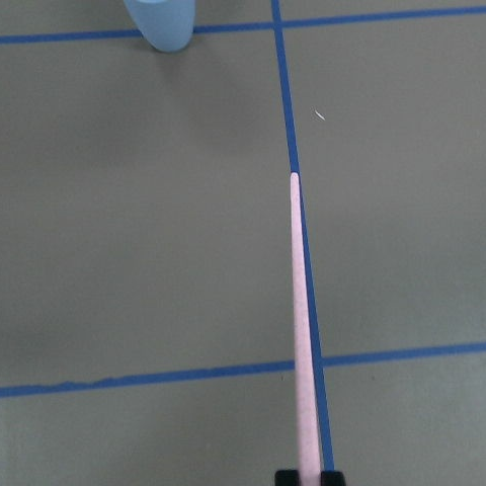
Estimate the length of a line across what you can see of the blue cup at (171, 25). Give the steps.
Physical size ≈ 6.1 cm
Edges: (137, 25), (193, 25)
Apparent size = 193 - 137 = 56 px
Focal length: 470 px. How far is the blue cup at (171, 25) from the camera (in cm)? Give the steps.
Depth = focal length × physical size / apparent size = 470 × 6.1 / 56 = 51.2 cm
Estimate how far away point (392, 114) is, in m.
0.547
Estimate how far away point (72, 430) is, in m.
0.466
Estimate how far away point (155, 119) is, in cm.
53.3
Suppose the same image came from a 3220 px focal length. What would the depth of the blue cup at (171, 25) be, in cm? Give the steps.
Depth = focal length × physical size / apparent size = 3220 × 6.1 / 56 = 350.8 cm
